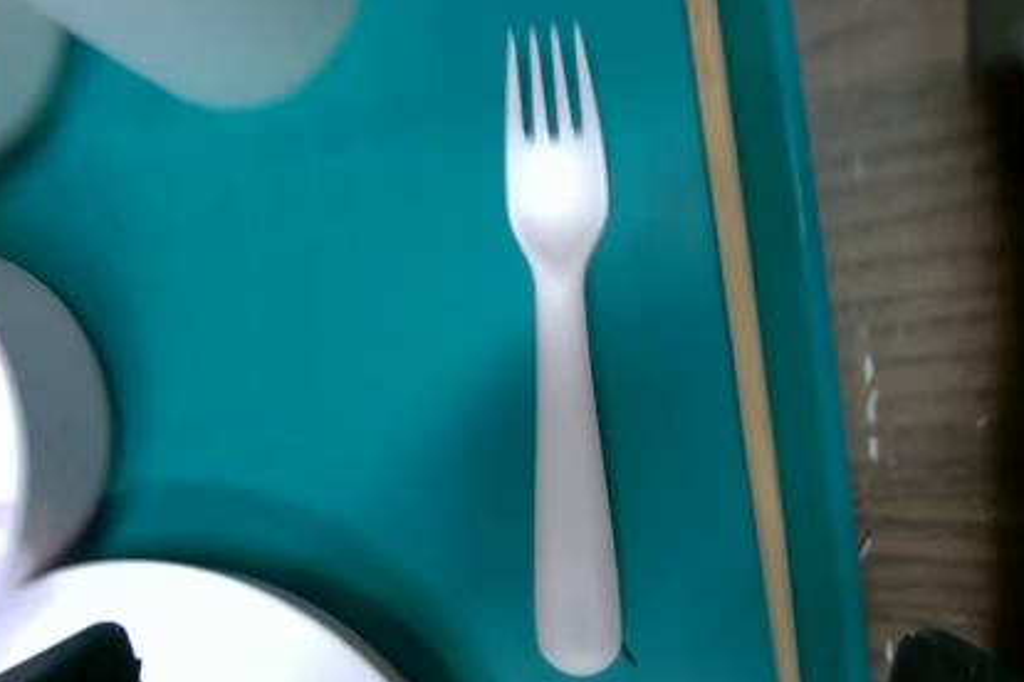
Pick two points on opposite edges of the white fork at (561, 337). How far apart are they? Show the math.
True size ≈ 16.8 cm
Edge pixels: (552, 28), (571, 673)
Size in pixels = √((571 − 552)² + (673 − 28)²) = 645 px
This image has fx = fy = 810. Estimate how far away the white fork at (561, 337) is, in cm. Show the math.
Distance = focal length × true size / size in pixels = 810 × 16.8 / 645 = 21.1 cm
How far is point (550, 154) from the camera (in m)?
0.203
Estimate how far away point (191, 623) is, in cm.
22.7
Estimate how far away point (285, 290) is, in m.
0.222
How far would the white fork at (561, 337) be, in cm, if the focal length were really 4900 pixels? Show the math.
Distance = focal length × true size / size in pixels = 4900 × 16.8 / 645 = 127.6 cm
